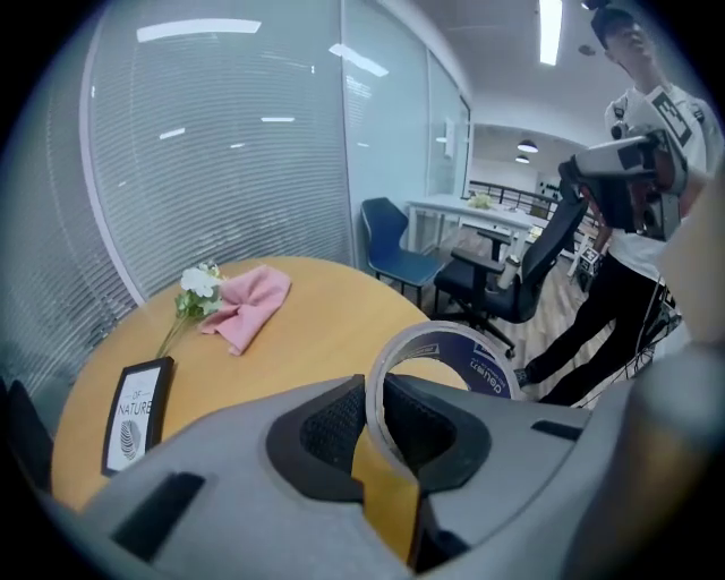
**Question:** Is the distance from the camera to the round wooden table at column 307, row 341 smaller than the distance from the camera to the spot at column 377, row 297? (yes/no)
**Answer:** yes

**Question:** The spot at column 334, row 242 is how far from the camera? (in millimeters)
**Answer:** The spot at column 334, row 242 sits about 980 mm away.

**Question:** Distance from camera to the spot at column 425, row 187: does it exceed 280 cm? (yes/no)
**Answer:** no

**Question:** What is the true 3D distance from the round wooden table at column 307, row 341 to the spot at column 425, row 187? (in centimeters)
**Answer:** Just about 181.7 cm.

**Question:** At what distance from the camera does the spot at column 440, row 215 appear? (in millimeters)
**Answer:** Depth: 2047 mm.

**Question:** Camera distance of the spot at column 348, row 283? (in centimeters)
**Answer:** Roughly 36.6 cm.

